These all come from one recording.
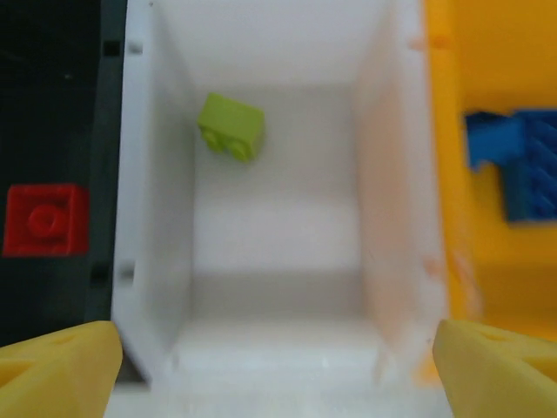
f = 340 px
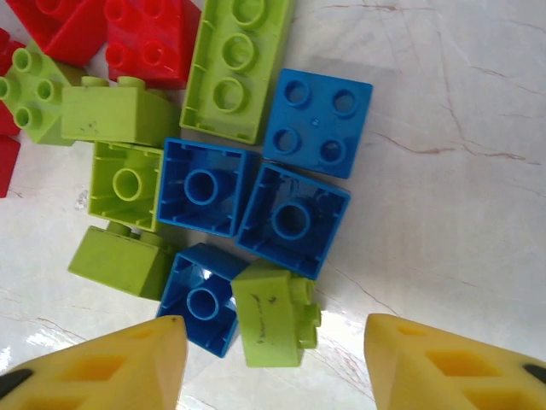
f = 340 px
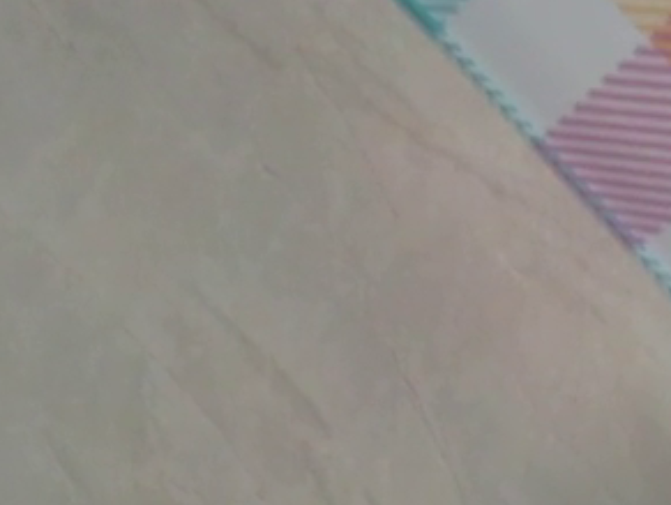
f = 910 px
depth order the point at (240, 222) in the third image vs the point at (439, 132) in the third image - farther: the point at (439, 132) in the third image
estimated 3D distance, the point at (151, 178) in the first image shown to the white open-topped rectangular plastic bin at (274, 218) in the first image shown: 8.3cm
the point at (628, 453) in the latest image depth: 42.4cm
